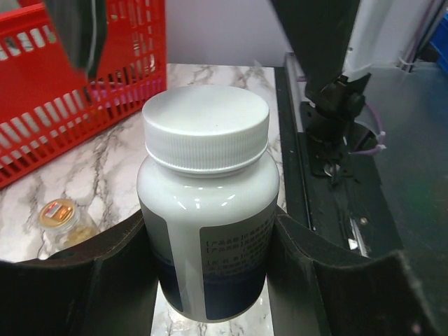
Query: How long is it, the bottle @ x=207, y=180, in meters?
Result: Approx. 0.092 meters
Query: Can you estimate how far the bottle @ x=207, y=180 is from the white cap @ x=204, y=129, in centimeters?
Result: Approx. 1.6 centimeters
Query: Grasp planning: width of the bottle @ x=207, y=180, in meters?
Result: Approx. 0.045 meters
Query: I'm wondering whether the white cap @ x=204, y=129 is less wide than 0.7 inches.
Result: Nope
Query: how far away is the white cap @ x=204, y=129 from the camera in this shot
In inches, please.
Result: Approx. 2.8 inches
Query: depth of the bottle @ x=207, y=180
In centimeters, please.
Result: Approx. 7.9 centimeters
